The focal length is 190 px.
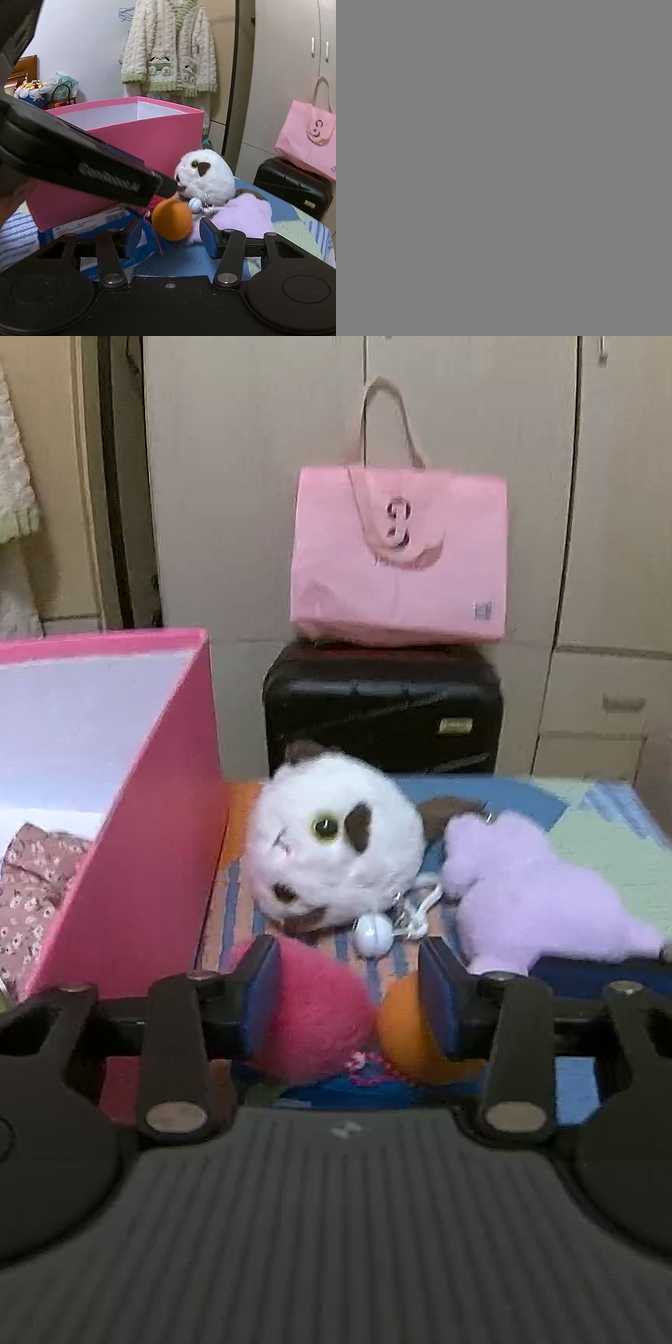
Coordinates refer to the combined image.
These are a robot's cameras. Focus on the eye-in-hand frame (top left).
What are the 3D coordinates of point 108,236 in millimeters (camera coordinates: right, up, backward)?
(-31, -34, -91)

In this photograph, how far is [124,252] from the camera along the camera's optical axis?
93mm

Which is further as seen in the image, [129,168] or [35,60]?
[35,60]

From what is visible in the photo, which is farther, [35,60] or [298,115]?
[35,60]

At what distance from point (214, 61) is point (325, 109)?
2.160 ft

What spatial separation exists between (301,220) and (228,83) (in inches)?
40.12

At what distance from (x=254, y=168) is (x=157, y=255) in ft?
3.05

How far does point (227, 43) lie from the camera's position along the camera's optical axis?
95.1 centimetres

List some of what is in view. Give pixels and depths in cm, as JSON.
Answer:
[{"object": "pink box", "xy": [147, 140], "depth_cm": 25.0}, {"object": "orange ball", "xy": [171, 219], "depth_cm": 17.7}, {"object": "white plush", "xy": [206, 178], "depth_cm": 23.9}]

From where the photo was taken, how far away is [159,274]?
164mm

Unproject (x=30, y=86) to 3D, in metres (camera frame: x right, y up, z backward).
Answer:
(-0.850, 0.519, -0.897)

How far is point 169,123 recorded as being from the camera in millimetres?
264

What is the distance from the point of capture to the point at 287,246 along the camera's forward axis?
7.4cm

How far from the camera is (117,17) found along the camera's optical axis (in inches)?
44.49

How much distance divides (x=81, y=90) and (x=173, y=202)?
1.44 m

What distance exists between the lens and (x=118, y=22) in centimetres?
116.1

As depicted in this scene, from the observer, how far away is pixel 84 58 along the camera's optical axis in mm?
1189

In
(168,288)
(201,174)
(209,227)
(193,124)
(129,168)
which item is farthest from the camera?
(193,124)
